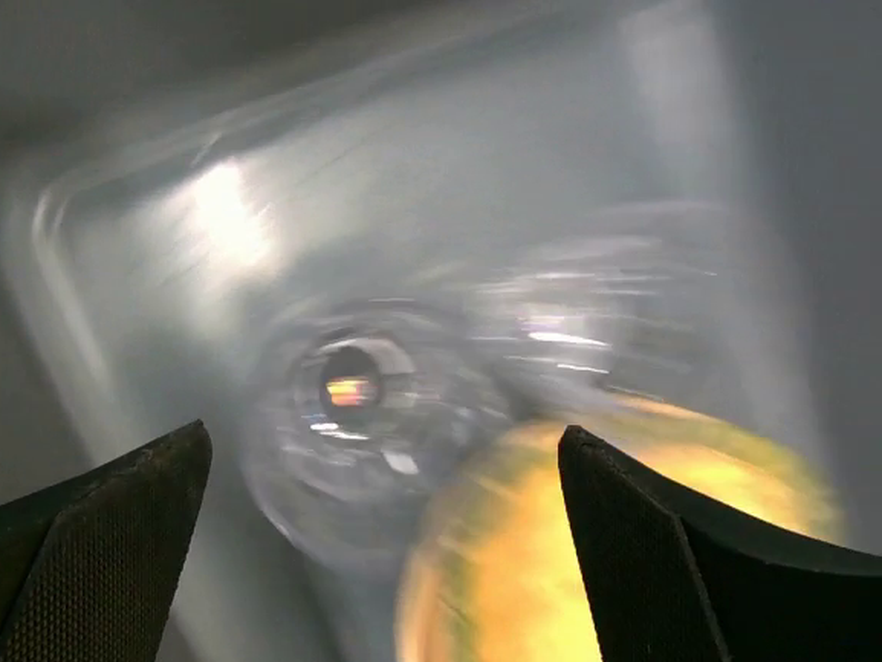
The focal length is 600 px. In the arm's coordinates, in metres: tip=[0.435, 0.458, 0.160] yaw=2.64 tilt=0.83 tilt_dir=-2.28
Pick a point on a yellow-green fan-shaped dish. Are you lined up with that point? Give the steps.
Yellow-green fan-shaped dish: at (500, 653)
Where the gripper would land if it went straight down: (335, 383)
Offset right in the picture ≈ 0.072 m
Offset up in the picture ≈ -0.123 m
Picture right, in the arm's axes = (cos(yaw), sin(yaw)) = (cos(2.64), sin(2.64)) = (-0.877, 0.481)
Picture up, in the arm's axes = (-sin(yaw), cos(yaw)) = (-0.481, -0.877)
Move = offset right · picture right + offset up · picture up = 0.072 · (-0.877, 0.481) + (-0.123) · (-0.481, -0.877) = (-0.004, 0.143) m
Goal = tip + move = (0.435, 0.458) + (-0.004, 0.143) = (0.431, 0.601) m
Distance to move = √((-0.004)² + 0.143²) = 0.143 m
Lined up (within 0.02 m)? 0.143 ≥ 0.02, so no
